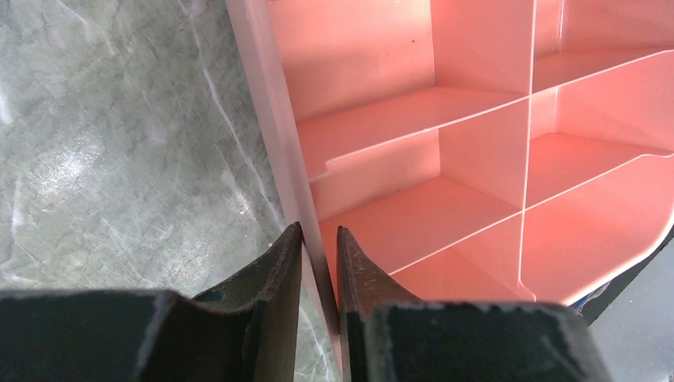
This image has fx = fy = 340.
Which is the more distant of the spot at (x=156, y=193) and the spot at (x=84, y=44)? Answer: The spot at (x=156, y=193).
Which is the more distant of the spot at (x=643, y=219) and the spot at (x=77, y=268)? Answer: The spot at (x=643, y=219).
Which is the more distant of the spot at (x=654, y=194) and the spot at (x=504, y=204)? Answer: The spot at (x=654, y=194).
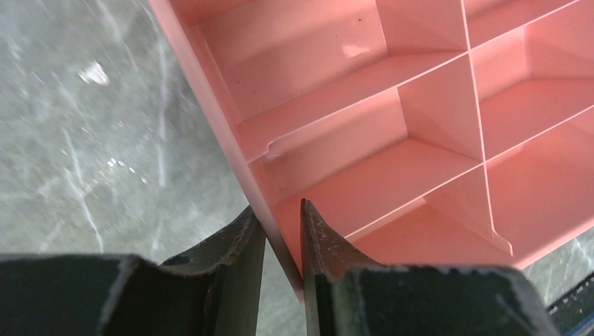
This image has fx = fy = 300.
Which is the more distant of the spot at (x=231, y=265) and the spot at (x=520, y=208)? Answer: The spot at (x=520, y=208).
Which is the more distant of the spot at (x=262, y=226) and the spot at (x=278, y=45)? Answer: The spot at (x=278, y=45).
